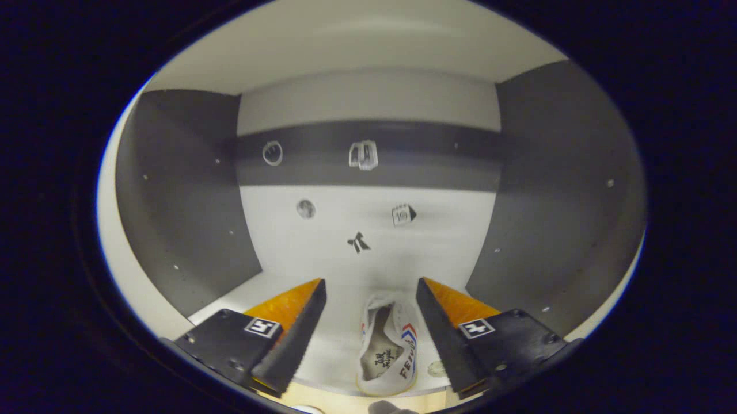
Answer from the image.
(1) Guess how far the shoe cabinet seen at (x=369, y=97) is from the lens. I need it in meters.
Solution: 0.231
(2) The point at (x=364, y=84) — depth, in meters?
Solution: 0.222
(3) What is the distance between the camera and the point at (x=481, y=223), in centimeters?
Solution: 28.6
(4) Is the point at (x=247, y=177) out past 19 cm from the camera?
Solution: Yes
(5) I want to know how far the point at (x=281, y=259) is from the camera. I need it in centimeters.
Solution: 36.1
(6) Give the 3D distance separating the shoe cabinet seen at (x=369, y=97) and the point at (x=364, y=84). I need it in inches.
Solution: 1.1
